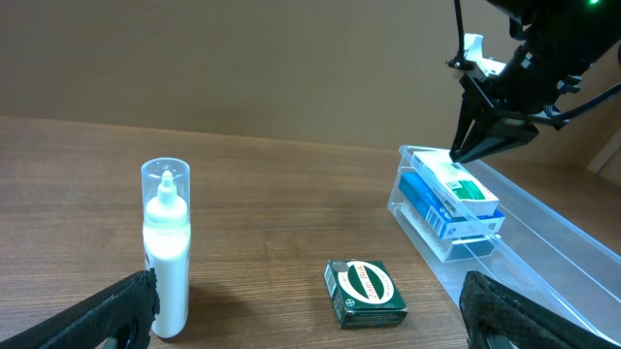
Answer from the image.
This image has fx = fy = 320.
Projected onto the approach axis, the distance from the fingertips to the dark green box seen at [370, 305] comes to 13.2 centimeters.
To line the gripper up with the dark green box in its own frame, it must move 15.8 centimeters down.
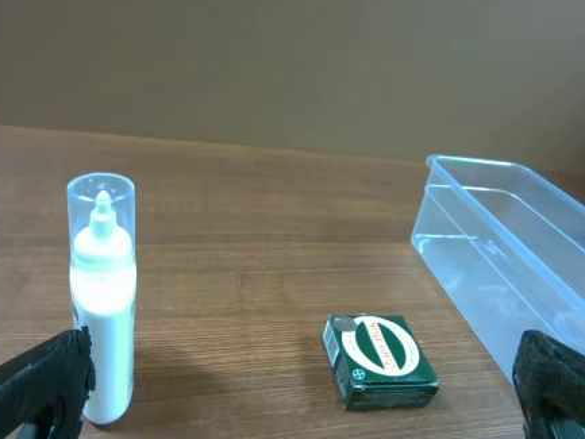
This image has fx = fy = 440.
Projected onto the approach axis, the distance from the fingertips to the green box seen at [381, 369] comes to 13.8 centimeters.
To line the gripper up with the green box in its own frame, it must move 15.7 centimeters down.
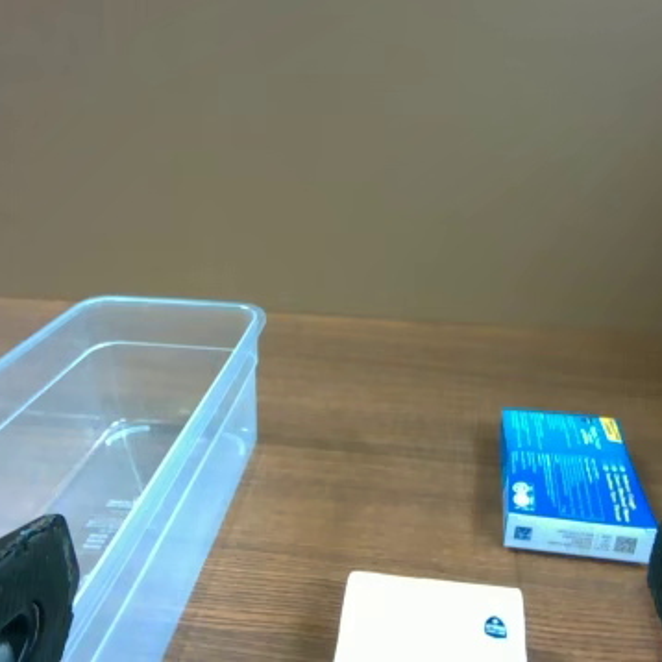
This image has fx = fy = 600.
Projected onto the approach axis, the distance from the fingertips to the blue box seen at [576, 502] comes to 20.1 centimeters.
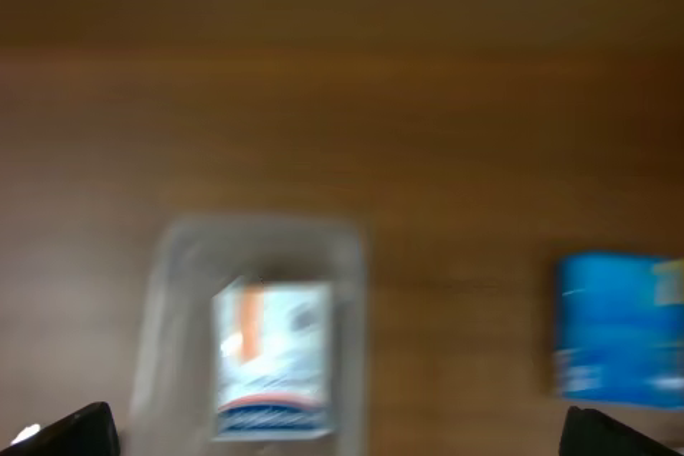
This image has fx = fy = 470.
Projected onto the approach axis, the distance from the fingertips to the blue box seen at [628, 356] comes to 21.5 centimeters.
